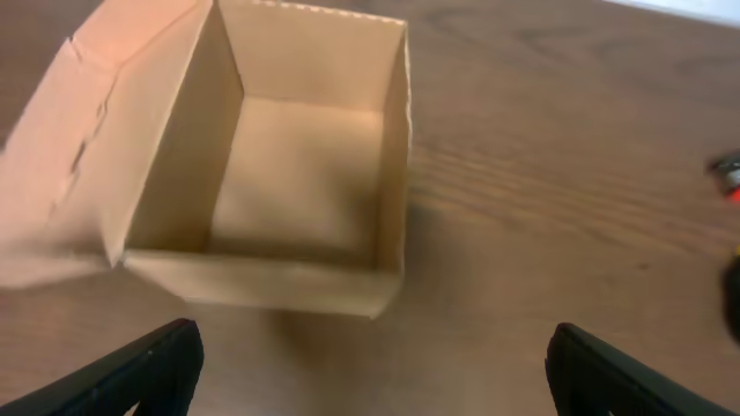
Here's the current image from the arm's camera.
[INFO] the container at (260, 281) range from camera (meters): 0.209
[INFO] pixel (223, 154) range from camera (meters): 0.303
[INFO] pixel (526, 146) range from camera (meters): 0.363
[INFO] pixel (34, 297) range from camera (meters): 0.251
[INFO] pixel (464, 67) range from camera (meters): 0.397
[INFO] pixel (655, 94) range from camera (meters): 0.421
